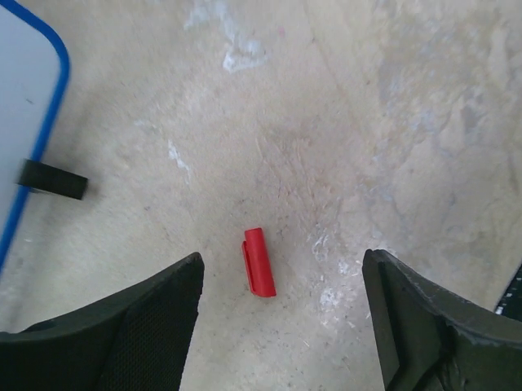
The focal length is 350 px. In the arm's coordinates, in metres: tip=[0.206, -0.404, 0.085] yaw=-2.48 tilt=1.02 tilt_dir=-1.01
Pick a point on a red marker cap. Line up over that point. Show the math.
Red marker cap: pixel (261, 281)
Going straight down, the gripper lands at: (275, 256)
Offset right in the image ≈ -0.009 m
Offset up in the image ≈ -0.015 m
Image right, in the arm's axes = (cos(yaw), sin(yaw)) = (cos(-2.48), sin(-2.48)) = (-0.789, -0.614)
Image up, in the arm's axes = (-sin(yaw), cos(yaw)) = (0.614, -0.789)
Move = offset right × image right + offset up × image up = -0.009 × (-0.789, -0.614) + (-0.015) × (0.614, -0.789) = (-0.002, 0.017) m
Goal = tip + move = (0.206, -0.404) + (-0.002, 0.017) = (0.204, -0.387) m
Length of the move = √((-0.002)² + 0.017²) = 0.017 m
Already lined up (within 0.02 m)? 0.017 < 0.02, so yes
